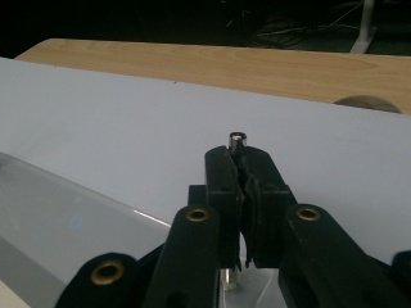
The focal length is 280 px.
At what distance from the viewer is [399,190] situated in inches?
5.33

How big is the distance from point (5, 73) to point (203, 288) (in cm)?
44.6

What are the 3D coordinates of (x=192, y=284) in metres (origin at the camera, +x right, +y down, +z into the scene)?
(-0.002, 0.024, 0.051)

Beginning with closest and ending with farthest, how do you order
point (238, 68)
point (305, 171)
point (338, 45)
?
point (305, 171) → point (238, 68) → point (338, 45)

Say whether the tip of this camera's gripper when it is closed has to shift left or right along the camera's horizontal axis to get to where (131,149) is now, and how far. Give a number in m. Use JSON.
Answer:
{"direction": "left", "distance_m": 0.065}

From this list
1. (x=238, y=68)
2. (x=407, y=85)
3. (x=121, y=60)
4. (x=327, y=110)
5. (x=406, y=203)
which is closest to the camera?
(x=406, y=203)

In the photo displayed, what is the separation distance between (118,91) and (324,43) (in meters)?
1.42

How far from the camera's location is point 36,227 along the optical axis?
175 millimetres

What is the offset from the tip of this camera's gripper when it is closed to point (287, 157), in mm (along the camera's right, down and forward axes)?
(38, -5, 54)

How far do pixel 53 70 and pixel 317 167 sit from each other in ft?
1.11

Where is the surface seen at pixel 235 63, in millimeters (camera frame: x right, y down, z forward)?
(31, -94, 289)

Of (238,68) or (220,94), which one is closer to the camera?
(220,94)

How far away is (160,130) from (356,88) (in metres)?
0.16

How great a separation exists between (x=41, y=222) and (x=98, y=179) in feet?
0.14

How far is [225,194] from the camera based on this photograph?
77 mm

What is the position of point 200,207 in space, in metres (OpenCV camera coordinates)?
(-0.001, 0.014, 0.074)

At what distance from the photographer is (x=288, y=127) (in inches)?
7.17

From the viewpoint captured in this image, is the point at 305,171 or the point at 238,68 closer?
the point at 305,171

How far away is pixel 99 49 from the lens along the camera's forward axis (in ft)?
1.34

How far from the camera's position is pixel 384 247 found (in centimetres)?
12.0

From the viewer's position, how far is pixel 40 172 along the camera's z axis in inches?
8.35

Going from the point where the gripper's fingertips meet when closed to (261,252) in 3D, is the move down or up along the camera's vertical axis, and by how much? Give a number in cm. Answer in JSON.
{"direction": "down", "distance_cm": 2.2}

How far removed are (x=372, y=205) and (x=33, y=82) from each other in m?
0.37

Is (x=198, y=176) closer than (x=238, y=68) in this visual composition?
Yes

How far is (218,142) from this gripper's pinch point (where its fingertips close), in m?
0.08

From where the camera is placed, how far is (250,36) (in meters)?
1.56

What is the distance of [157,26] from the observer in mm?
1285
